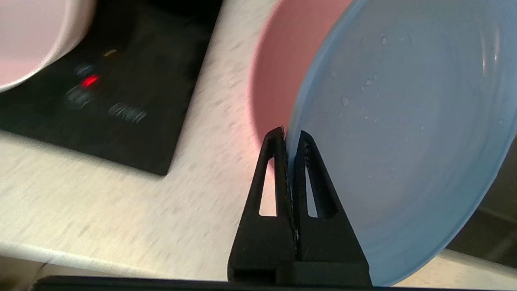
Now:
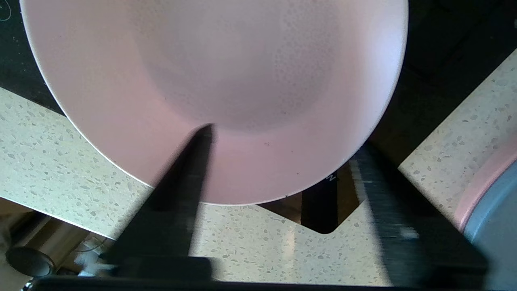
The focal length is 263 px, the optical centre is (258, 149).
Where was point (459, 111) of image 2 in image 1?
[218, 50]
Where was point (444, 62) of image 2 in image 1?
[181, 11]
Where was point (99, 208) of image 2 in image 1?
out of view
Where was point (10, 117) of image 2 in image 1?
out of view
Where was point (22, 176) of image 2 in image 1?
out of view
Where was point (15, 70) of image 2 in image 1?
out of view
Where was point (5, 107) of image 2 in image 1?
out of view
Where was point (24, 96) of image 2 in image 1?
out of view
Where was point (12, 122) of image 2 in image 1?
out of view
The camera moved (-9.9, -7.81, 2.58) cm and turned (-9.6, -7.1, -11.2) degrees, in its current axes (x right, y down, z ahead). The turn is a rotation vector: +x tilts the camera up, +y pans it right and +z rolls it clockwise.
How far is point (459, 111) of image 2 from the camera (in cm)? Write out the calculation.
Match in image 1: (218, 50)
Lens distortion: small
Corrected for the turn = (218, 50) rotated by (9.6, 7.1, 11.2) degrees = (275, -6)
Parallax in x = 275 − 459 = -184 px
Pixels from centre = 275 − 258 = 17 px
Depth = (focal length × move right − pixels from centre × move ahead) ÷ parallax = (263 × (-9.9) − 17 × 2.58) ÷ (-184) = (-2603.7 − 43.86) ÷ (-184) = -2647.56 ÷ (-184) = 14.4 cm
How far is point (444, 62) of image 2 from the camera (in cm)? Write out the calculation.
Match in image 1: (181, 11)
Lens distortion: small
Corrected for the turn = (181, 11) rotated by (9.6, 7.1, 11.2) degrees = (243, -58)
Parallax in x = 243 − 444 = -201 px
Pixels from centre = 243 − 258 = -15 px
Depth = (focal length × move right − pixels from centre × move ahead) ÷ parallax = (263 × (-9.9) − (-15) × 2.58) ÷ (-201) = (-2603.7 − (-38.7)) ÷ (-201) = -2565 ÷ (-201) = 12.8 cm
